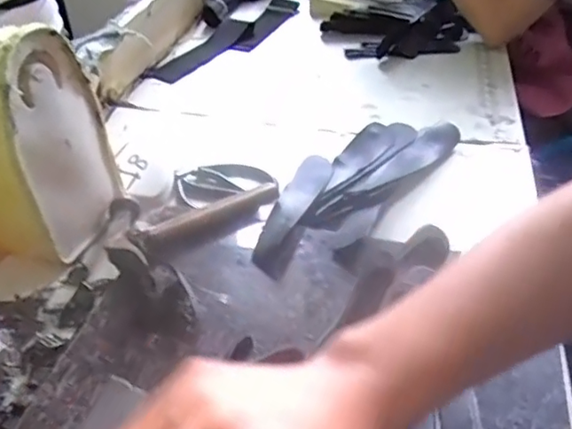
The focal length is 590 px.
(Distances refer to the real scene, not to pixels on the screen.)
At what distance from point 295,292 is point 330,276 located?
0.113 feet

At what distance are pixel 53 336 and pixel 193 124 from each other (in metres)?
0.333

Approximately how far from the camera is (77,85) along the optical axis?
52.1cm

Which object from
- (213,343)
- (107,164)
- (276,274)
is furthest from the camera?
(107,164)

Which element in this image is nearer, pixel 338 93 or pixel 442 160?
pixel 442 160

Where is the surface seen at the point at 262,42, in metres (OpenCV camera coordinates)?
(-0.036, -0.275, 0.939)

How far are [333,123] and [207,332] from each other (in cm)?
35.6

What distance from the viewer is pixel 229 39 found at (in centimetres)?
95.3

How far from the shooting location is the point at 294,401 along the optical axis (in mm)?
243

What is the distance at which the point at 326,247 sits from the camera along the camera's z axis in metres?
0.529

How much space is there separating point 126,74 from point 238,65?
16.0cm

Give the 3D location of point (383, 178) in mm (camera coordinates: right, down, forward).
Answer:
(102, -37, 607)

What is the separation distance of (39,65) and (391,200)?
0.340 meters

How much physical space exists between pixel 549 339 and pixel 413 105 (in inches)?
20.75

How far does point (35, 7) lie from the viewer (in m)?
0.621

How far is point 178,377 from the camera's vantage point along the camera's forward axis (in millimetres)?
257

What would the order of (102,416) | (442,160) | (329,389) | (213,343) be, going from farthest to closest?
(442,160) > (213,343) > (102,416) > (329,389)

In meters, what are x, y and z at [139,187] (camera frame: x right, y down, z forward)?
(-0.148, -0.028, 0.612)

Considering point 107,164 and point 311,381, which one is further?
point 107,164

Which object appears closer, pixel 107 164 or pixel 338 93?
pixel 107 164

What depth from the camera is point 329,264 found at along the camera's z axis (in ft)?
1.681

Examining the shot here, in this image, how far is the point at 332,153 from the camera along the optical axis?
690 millimetres

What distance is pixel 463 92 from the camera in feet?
2.587
